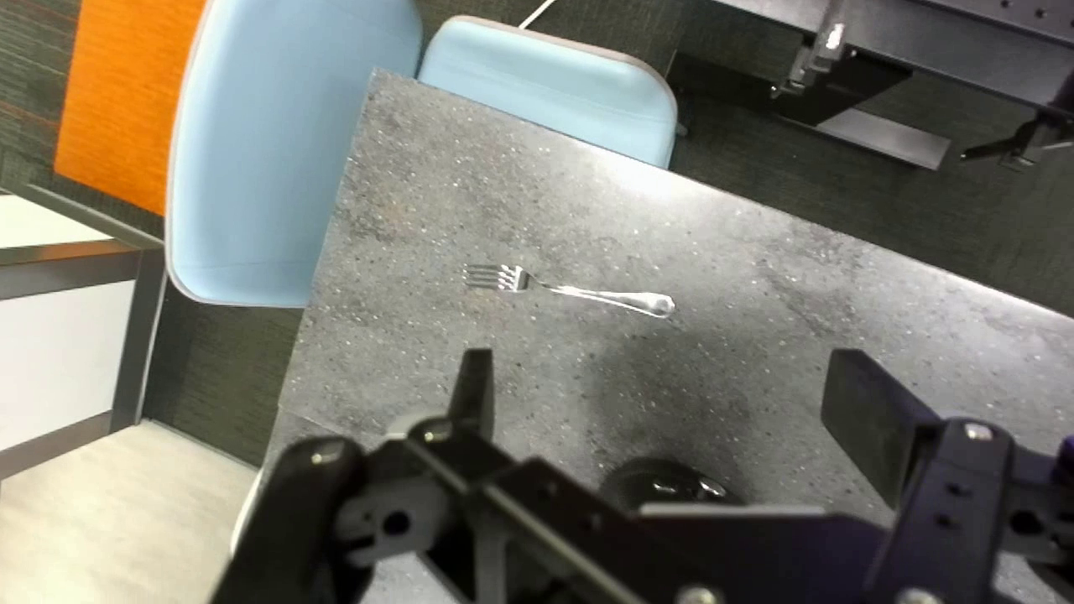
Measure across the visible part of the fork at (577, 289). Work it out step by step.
Real size ≈ 21.0 cm
Endpoints: (464, 271), (673, 305)
Apparent size = √((673 - 464)² + (305 - 271)²) = 212 px
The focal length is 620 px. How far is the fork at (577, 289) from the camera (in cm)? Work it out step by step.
Distance from the camera = focal length × real size / apparent size = 620 × 21.0 / 212 = 61.4 cm
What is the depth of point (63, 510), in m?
2.017
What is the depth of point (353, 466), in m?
0.104
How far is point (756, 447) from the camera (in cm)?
57.9
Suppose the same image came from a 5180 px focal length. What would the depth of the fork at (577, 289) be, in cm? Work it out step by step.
Distance from the camera = focal length × real size / apparent size = 5180 × 21.0 / 212 = 513.1 cm
